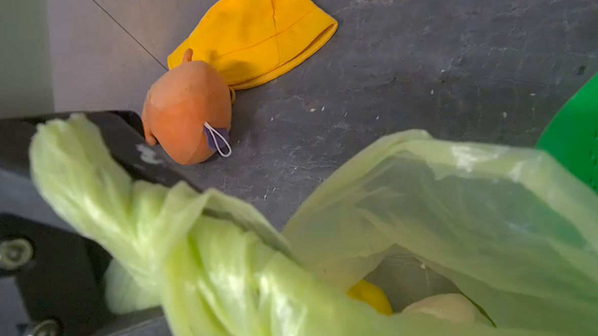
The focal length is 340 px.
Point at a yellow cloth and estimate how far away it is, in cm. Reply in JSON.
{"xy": [262, 30], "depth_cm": 47.5}
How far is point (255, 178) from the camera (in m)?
0.405
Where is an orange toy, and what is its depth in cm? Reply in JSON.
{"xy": [188, 100], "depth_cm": 38.0}
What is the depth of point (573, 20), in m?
0.303
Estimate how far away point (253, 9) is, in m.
0.479
